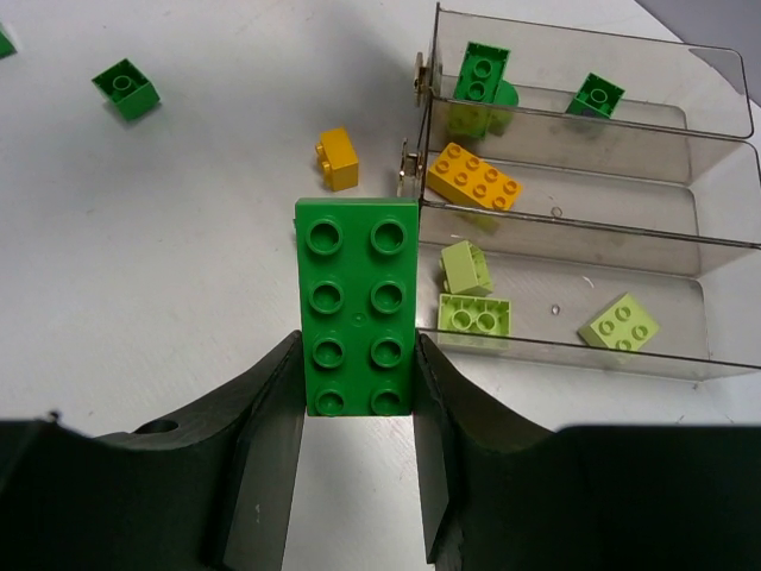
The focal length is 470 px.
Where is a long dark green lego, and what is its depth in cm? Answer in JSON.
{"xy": [358, 303], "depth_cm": 12.6}
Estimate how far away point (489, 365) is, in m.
0.32
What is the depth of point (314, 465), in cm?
29.3
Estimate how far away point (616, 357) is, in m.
0.29
